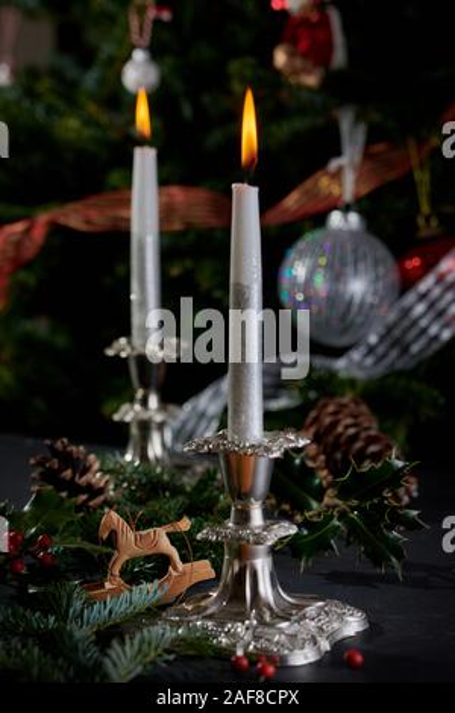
Tell me the distance from the camera to the small pine cone near x=348, y=442. Answer in cm. Round it. -> 135 cm.
depth check: the burning candle near x=246, y=296 beyond the shorter white candle near x=143, y=232? Write 1 for yes and 0 for no. -> 0
what depth is the spot at x=44, y=106 at
Answer in cm. Round it. -> 181 cm.
I'd like to know the distance between the burning candle near x=246, y=296 and the wooden rocking horse ornament near x=146, y=549. Answer in cm. Round it. -> 15 cm.
Along the viewing direction, how far away is the silver candlestick holder near x=255, y=574, in cm? Round it. -> 101 cm.
Please report the distance between the lens and the wooden rocking horse ornament near x=146, y=549. Answer in cm. Round it. -> 105 cm.
Compare the depth of the spot at x=26, y=366 and the spot at x=90, y=565. Which is farther? -> The spot at x=26, y=366.
